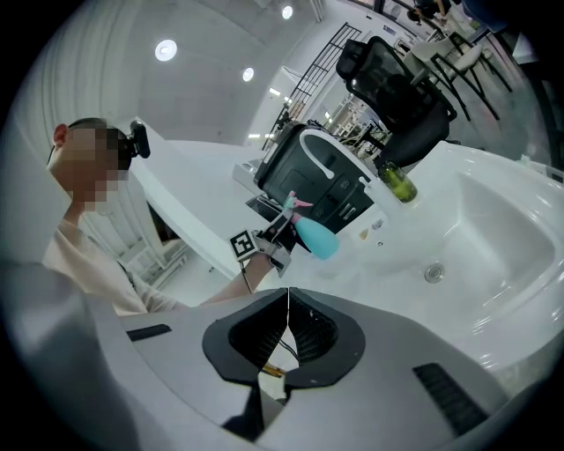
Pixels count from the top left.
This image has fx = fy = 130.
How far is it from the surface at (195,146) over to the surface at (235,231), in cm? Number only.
285.0
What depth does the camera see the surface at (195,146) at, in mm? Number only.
2169
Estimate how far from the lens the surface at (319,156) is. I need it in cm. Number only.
70.5
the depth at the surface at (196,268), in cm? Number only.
313.2
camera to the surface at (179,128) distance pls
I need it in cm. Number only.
265.4
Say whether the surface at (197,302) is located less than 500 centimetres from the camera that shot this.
Yes
